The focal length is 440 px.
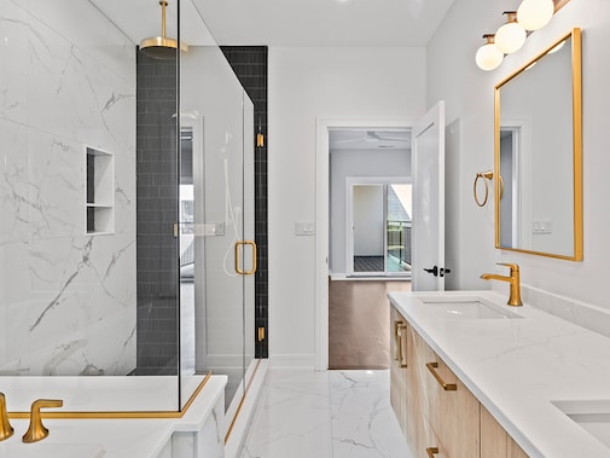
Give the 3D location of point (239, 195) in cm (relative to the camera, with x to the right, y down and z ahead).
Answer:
(-42, -22, 286)

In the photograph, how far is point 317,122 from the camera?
11.8 feet

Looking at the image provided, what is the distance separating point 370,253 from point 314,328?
6.38 meters

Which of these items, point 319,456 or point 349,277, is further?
point 349,277

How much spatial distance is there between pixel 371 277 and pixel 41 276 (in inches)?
282

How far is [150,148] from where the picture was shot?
5.46ft

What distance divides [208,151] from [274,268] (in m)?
1.76

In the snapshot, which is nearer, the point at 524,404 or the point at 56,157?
the point at 524,404

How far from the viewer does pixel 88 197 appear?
66.6 inches

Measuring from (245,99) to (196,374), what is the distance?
195cm

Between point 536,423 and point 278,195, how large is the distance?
299 centimetres

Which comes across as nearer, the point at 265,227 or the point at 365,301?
the point at 265,227

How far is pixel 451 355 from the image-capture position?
3.91 ft

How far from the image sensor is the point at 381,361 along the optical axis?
3.72 meters

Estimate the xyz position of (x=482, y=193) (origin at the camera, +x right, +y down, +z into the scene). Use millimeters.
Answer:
(1025, -202, 2484)

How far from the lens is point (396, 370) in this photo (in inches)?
85.1

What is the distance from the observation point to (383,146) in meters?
8.01

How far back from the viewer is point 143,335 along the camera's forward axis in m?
1.72

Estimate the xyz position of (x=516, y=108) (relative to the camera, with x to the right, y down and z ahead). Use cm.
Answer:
(99, -57, 200)

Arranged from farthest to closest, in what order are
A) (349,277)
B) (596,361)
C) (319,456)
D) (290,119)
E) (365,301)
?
1. (349,277)
2. (365,301)
3. (290,119)
4. (319,456)
5. (596,361)

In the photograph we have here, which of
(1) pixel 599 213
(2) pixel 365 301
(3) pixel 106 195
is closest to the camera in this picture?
(1) pixel 599 213

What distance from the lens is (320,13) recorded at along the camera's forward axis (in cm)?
304

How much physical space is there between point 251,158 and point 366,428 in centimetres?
198
